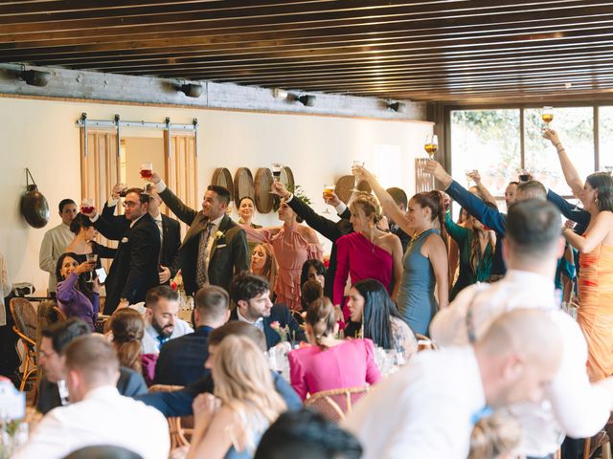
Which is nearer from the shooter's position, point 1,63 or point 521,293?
point 521,293

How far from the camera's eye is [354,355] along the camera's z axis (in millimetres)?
4570

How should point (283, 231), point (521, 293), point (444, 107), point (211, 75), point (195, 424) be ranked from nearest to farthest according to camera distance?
point (521, 293)
point (195, 424)
point (283, 231)
point (211, 75)
point (444, 107)

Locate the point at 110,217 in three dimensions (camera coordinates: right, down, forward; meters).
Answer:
(-1.84, -0.11, 9.50)

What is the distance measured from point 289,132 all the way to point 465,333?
11.4 metres

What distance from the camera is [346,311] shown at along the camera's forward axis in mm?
6801

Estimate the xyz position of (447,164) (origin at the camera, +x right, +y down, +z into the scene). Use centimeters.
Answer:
(254, -116, 1814)

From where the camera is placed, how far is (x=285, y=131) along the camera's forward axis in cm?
1381

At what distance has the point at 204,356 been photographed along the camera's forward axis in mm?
4473

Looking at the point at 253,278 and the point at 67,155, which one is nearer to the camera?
the point at 253,278

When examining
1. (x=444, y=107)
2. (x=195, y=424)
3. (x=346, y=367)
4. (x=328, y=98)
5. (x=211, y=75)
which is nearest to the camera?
(x=195, y=424)

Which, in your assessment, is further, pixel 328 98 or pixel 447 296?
pixel 328 98

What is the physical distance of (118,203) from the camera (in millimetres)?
11133

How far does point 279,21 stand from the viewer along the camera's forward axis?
7.69 meters

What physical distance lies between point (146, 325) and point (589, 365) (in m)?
2.53

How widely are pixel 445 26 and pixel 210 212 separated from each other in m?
2.45

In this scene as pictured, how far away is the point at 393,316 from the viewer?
5.72 metres

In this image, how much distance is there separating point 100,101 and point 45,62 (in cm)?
90

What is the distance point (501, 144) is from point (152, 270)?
1095 cm

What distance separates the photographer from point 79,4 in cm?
688

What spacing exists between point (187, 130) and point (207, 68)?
124 centimetres

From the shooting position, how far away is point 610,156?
1714cm

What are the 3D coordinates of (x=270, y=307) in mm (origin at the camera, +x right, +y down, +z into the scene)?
(-206, 448, 5801)
